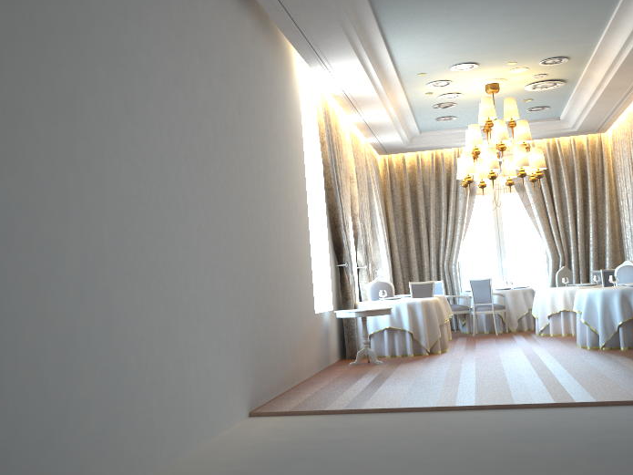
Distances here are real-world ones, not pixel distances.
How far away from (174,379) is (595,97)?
1090cm

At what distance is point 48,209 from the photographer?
4.19 metres

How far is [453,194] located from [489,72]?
225 inches

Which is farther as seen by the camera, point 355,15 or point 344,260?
point 344,260

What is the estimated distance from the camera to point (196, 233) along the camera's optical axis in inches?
254

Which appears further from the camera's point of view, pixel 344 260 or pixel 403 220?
pixel 403 220

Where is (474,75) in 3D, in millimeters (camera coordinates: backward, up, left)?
(-12922, 2597, -2535)

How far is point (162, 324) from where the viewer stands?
562cm

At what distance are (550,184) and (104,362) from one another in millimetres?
15021

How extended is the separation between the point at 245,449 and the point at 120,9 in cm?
323

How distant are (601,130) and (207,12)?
12.5 metres

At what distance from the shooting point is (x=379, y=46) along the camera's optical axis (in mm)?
10808

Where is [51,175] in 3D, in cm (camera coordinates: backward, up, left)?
(-424, 33, 141)

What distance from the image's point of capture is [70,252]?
14.4ft

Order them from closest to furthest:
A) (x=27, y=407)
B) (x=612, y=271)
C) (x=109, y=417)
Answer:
(x=27, y=407), (x=109, y=417), (x=612, y=271)

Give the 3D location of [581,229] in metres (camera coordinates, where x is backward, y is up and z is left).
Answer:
(-17.71, 0.19, -5.72)

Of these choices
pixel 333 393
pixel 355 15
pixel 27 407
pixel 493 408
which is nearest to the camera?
pixel 27 407

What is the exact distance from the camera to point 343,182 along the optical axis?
13134mm

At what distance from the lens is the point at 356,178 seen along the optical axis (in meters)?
15.0

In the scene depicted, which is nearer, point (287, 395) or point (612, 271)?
point (287, 395)

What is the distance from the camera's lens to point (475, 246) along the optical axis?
982 inches

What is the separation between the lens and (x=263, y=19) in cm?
932

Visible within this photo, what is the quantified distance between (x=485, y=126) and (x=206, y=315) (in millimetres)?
7982
